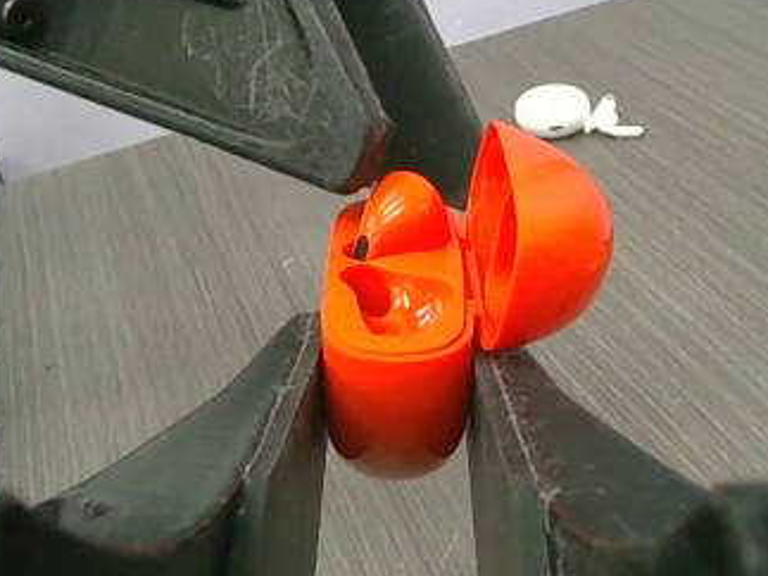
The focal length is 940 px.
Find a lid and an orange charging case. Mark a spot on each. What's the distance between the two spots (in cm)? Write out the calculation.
Lid: at (536, 213), depth ≈ 11.9 cm
Orange charging case: at (431, 284), depth ≈ 13.1 cm
Offset across the image ≈ 1.6 cm
Depth offset = 13.1 − 11.9 = 1.2 cm
Distance = √(offset across the image² + depth offset²) = √(1.6² + 1.2²) = 2.0 cm
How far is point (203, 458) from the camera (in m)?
0.09
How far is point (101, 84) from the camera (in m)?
0.15
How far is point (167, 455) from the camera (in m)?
0.09
